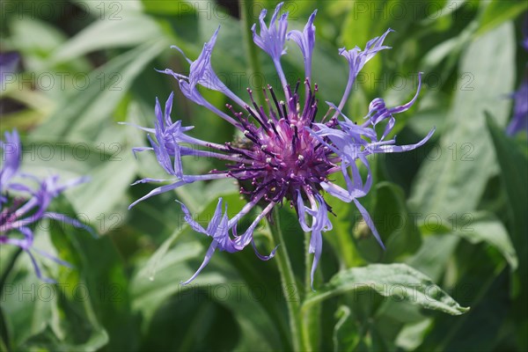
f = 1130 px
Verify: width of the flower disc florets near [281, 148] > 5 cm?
no

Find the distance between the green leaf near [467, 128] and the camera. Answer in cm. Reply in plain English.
It's roughly 30.6 cm from the lens.

